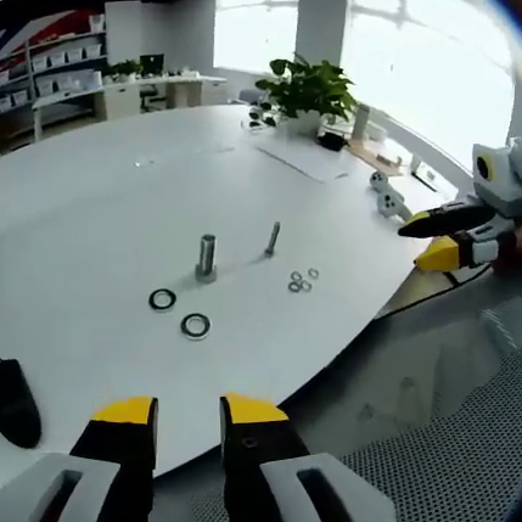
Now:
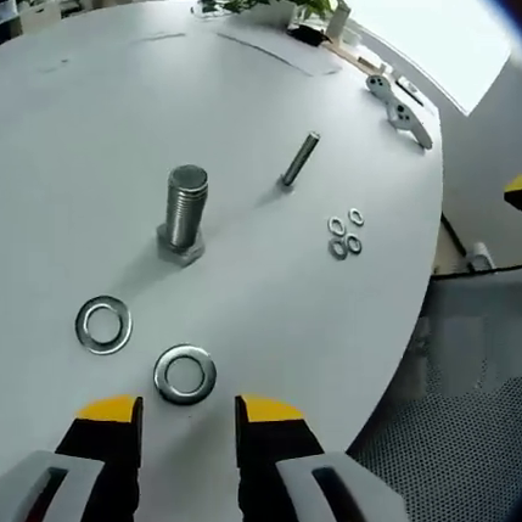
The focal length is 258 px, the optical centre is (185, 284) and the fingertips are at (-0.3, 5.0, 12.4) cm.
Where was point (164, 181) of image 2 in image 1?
[200, 241]
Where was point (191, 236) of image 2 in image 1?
[210, 267]
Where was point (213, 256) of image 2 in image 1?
[221, 282]
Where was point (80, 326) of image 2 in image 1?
[151, 299]
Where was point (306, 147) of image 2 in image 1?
[274, 231]
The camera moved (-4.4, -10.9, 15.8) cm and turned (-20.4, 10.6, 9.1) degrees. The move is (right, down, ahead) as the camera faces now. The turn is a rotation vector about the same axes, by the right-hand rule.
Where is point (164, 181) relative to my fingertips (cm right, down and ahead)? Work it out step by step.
Same point in image 1: (200, 241)
Lens distortion: too large to triangulate
Depth ≈ 19.0 cm
Right of the camera ≈ -1.6 cm
Down from the camera ≈ -8.0 cm
From the fingertips = (right, down, depth) - fingertips = (-1.6, -8.0, 19.0) - (-0.3, 5.0, 12.4) = (-1.3, -13.0, 6.6) cm
Between the fingers? no
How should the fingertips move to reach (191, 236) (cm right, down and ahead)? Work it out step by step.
Same point in image 1: (210, 267)
Lens distortion: small
With the camera's turn undone = (210, 267) rotated by (20.4, -10.6, -9.1) degrees = (151, 168)
Parallax in y = 168 - 236 = -68 px
Pixels from centre = 168 - 284 = -116 px
Depth = (focal length × move down - pixels from centre × move ahead) / parallax = (258 × (-10.9) - (-116) × 15.8) / (-68) = (-2812.2 - (-1832.8)) / (-68) = -979.4 / (-68) = 14.4 cm
Right of the camera = (x - centre x) × depth / focal length = (191 - 185) × 14.4 / 258 = 0.3 cm
Down from the camera = (y - centre y) × depth / focal length = (236 - 284) × 14.4 / 258 = -2.7 cm
From the fingertips = (right, down, depth) - fingertips = (0.3, -2.7, 14.4) - (-0.3, 5.0, 12.4) = (0.6, -7.7, 2.0) cm
Between the fingers? no
